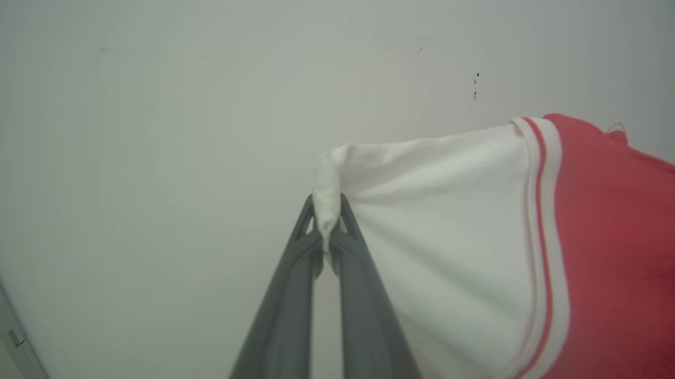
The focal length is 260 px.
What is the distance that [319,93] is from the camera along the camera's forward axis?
1.243ft

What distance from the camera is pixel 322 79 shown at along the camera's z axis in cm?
37.7

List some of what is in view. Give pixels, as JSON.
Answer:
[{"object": "pale wall", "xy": [158, 131]}]
